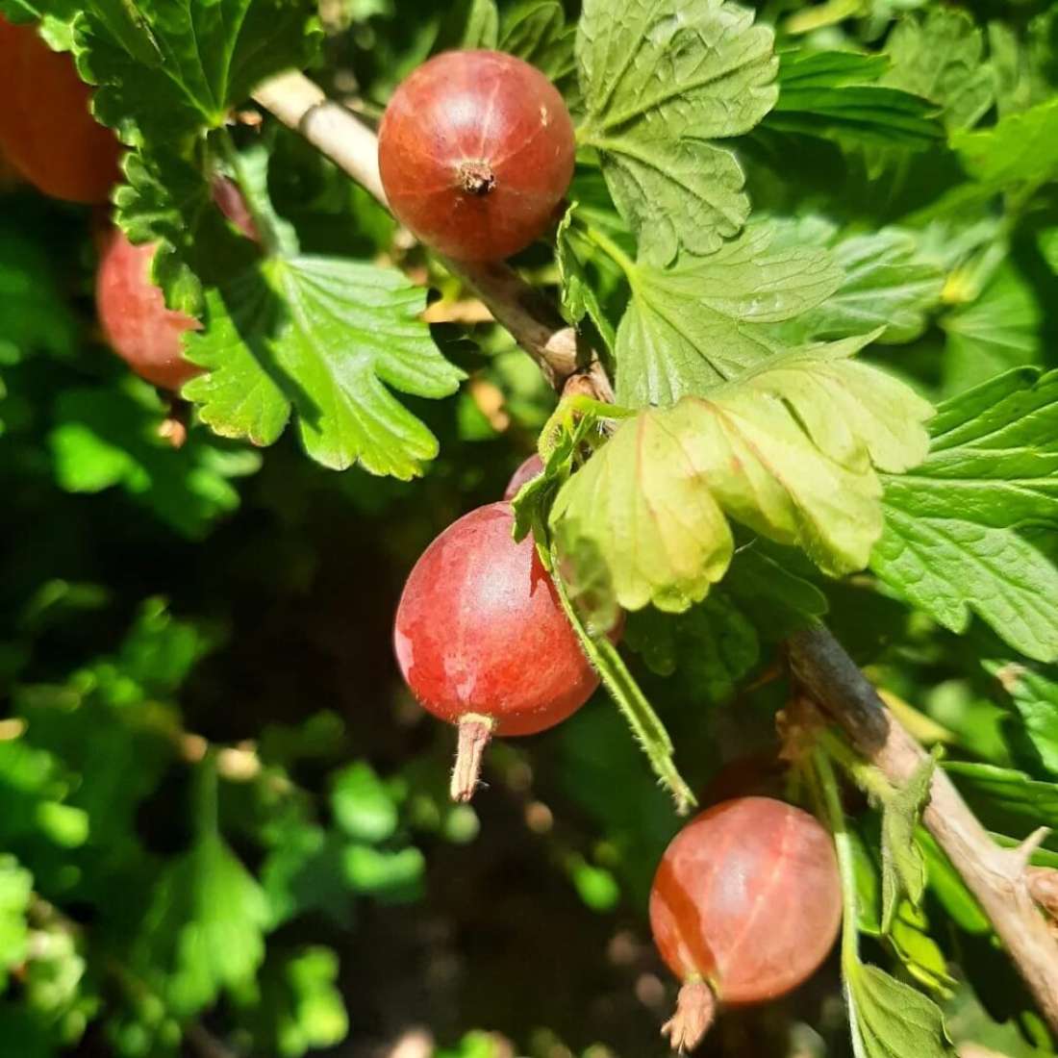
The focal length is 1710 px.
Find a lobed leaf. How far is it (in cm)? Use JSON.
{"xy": [744, 476], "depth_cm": 12.0}
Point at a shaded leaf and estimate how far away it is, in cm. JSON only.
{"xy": [321, 363], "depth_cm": 16.2}
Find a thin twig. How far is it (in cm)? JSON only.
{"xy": [483, 278], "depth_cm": 15.4}
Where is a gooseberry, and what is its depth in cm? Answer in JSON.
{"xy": [489, 638], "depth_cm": 13.5}
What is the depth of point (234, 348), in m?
0.158
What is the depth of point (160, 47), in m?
0.148
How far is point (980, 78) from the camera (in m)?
0.184
